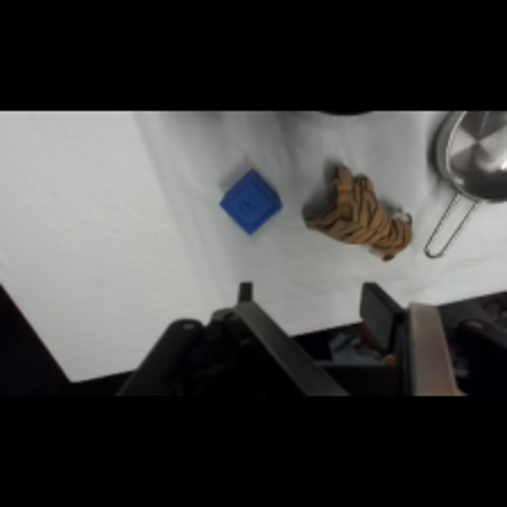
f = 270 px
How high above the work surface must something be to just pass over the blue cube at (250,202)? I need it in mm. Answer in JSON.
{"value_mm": 50}

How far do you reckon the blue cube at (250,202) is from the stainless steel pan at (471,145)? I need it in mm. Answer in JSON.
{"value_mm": 290}

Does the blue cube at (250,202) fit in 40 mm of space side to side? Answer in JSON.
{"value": false}

